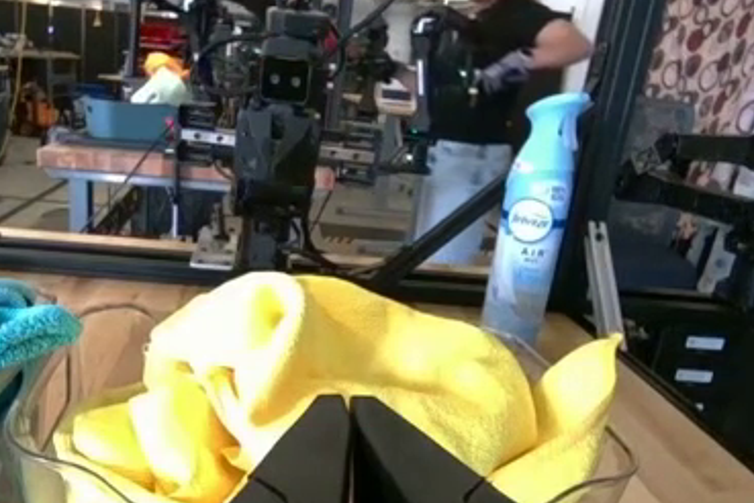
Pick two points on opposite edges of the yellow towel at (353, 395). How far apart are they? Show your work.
Physical size: about 24.4 cm
Edges: (55, 434), (614, 361)
Apparent size = sqrt((614 - 55)^2 + (434 - 361)^2) = 564 px
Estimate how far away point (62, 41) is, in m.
4.496
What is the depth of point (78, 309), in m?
0.664
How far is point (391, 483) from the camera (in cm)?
7.5
